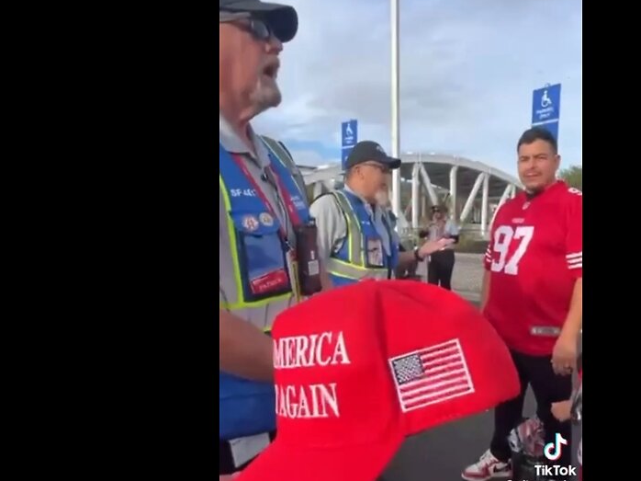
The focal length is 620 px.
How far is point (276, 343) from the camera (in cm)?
152.0
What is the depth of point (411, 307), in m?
1.48
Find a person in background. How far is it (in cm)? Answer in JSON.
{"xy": [536, 308], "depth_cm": 250.0}
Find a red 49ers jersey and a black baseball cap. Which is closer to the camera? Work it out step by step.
Red 49ers jersey: pixel (534, 267), depth ~ 248.8 cm
Black baseball cap: pixel (255, 6), depth ~ 152.3 cm
Compare the depths: 152.3 < 248.8
Closer: black baseball cap
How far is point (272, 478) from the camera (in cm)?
151.3
